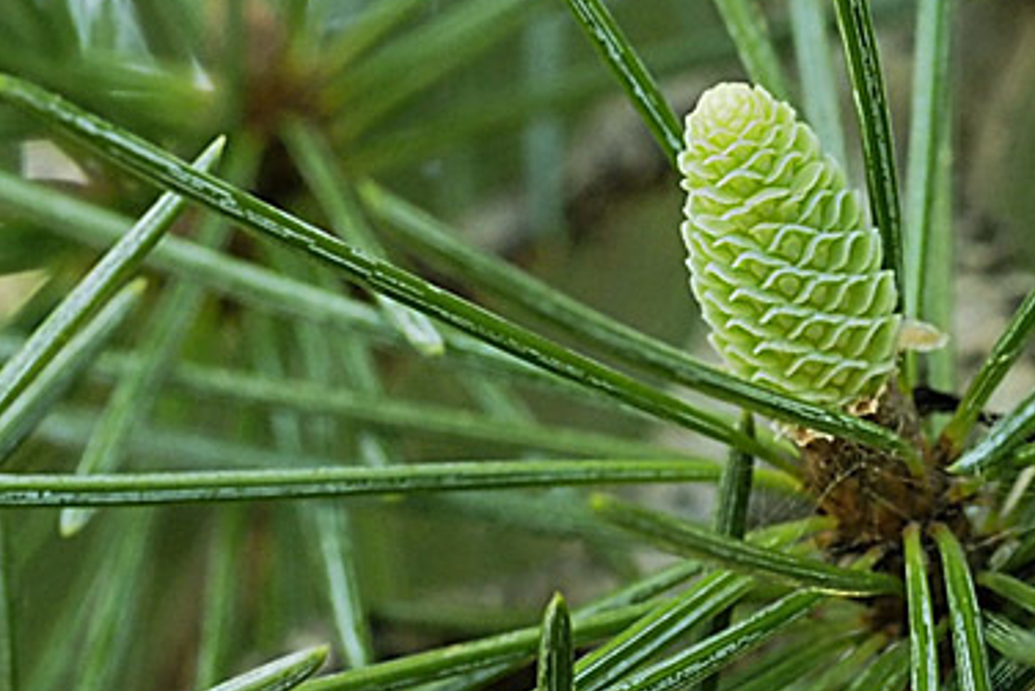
* **measured depth of the young green cone at x=785, y=251 (centimeters):** 15
